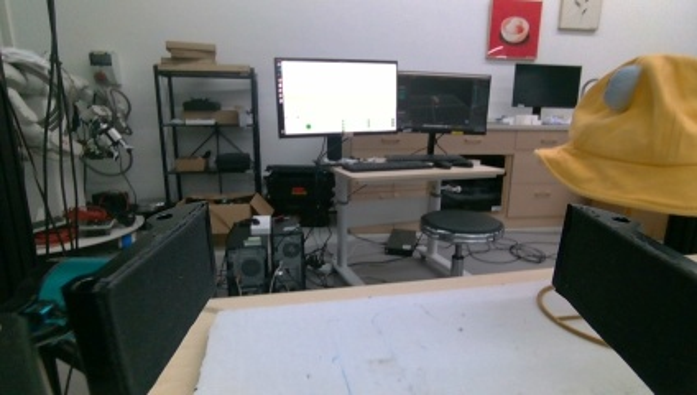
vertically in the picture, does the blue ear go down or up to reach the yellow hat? down
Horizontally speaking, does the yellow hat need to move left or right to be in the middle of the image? left
